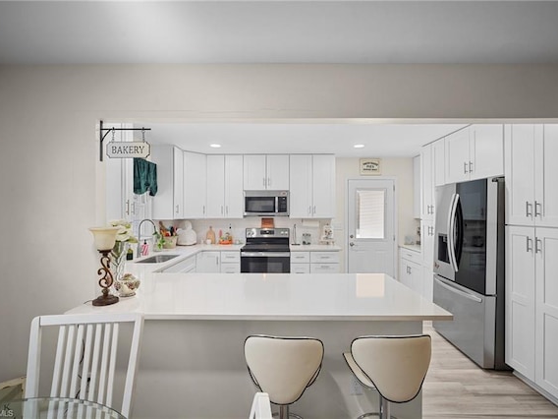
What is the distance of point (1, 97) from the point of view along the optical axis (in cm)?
228

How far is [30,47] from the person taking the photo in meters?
2.04

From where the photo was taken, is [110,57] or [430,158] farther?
[430,158]

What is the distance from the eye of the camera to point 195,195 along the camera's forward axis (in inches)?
217

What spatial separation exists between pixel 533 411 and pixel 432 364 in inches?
34.3

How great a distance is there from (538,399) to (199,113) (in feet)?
10.7

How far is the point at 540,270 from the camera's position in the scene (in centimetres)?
274

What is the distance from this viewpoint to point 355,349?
5.67 feet

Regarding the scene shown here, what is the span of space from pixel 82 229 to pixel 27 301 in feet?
1.83

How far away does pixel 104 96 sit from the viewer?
7.53 ft

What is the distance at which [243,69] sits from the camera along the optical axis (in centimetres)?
226

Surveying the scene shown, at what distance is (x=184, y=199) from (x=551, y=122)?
4377mm

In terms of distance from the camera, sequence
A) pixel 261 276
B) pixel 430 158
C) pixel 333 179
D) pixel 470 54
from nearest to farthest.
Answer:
pixel 470 54, pixel 261 276, pixel 430 158, pixel 333 179

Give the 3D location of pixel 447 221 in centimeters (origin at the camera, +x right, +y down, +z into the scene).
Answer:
(178, 13, 377)

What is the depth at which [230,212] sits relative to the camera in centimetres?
564

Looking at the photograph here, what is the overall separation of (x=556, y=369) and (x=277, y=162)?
13.5 ft

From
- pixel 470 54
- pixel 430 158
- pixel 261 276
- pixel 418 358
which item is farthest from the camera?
pixel 430 158

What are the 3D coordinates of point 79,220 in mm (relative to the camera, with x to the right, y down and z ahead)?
(-1246, 71, 2271)

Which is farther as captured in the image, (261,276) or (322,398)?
(261,276)

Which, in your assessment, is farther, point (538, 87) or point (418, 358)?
point (538, 87)

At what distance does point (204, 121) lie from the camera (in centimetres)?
230

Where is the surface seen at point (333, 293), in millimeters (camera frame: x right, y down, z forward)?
(363, 558, 2384)

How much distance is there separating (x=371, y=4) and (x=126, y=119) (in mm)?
1611
